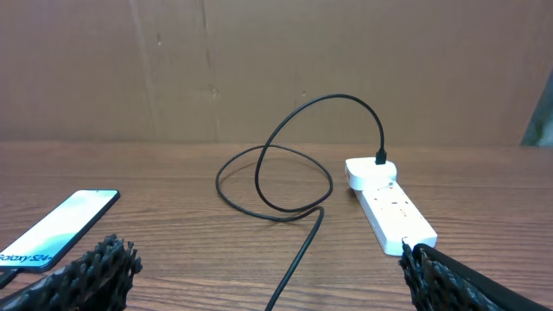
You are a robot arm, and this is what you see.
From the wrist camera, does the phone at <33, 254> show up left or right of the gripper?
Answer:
Hmm, left.
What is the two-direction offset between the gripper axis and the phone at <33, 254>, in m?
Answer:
The gripper should go 0.290m to the left and 0.177m down.
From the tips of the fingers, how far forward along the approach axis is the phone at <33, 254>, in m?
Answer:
Looks like 0.180m.
